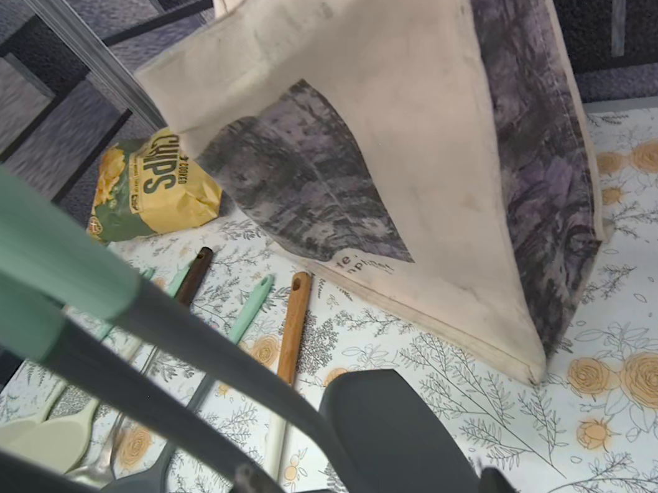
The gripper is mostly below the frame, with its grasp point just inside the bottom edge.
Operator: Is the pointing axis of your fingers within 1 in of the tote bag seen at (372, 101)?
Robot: no
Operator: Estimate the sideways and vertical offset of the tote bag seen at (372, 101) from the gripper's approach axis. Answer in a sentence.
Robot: Go 0.1 in right and 2.1 in up.
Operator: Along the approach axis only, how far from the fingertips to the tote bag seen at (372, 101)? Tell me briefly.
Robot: Around 7.3 in to go.
